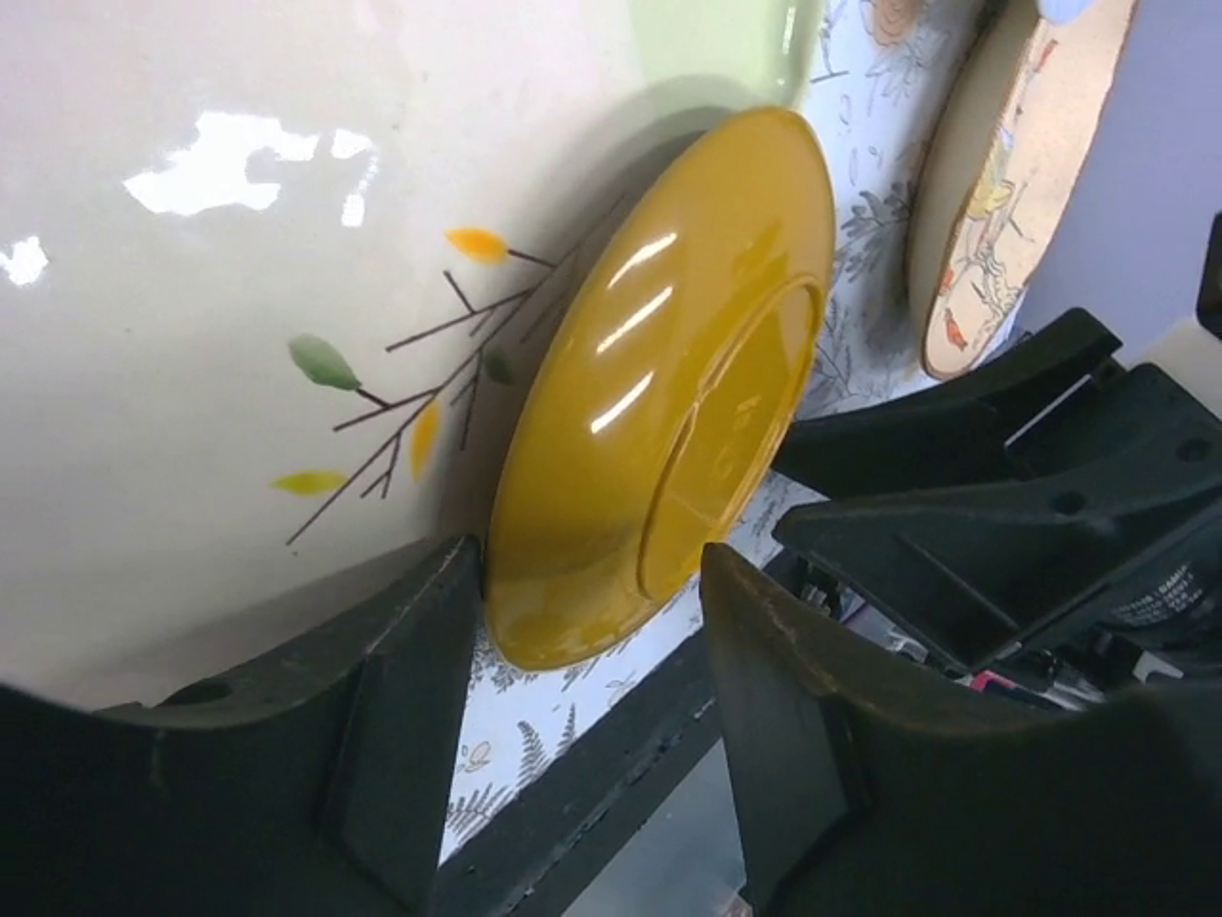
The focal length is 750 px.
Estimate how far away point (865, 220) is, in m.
0.271
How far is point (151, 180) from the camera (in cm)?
8.6
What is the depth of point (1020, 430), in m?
0.265
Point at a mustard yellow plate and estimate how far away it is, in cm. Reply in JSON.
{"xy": [669, 386], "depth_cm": 14.4}
